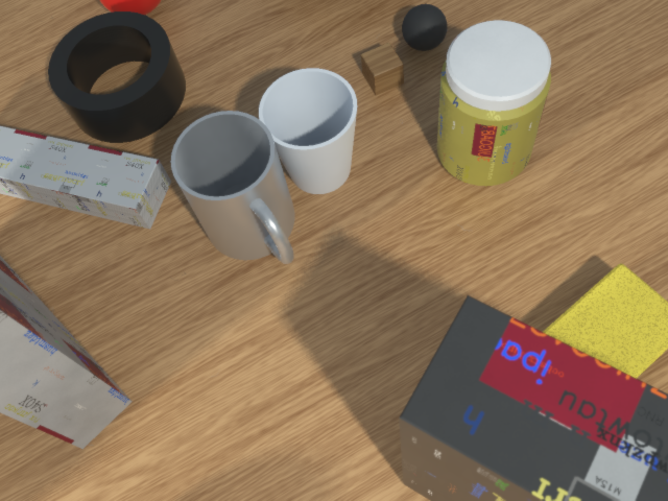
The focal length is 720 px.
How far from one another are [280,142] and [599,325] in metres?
0.256

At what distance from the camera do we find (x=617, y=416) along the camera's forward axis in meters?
0.297

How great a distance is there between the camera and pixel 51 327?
1.606 feet

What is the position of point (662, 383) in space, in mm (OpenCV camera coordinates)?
(228, 93, 505)

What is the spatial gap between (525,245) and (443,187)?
0.082 metres

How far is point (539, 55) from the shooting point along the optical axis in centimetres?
49.4

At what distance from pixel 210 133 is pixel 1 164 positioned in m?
0.197

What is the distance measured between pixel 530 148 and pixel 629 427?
0.306m

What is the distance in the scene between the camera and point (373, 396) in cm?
52.0

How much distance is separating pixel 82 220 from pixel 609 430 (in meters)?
0.463

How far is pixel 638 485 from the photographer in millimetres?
285

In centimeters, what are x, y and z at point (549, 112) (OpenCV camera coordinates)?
(18.1, -11.7, 61.0)

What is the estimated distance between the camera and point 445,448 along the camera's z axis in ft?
1.007

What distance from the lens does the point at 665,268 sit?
1.774 ft

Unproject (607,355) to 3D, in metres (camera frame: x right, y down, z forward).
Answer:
(0.181, 0.069, 0.479)

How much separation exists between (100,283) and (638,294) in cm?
40.7

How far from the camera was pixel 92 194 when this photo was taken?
575 mm

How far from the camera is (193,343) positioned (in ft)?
1.807
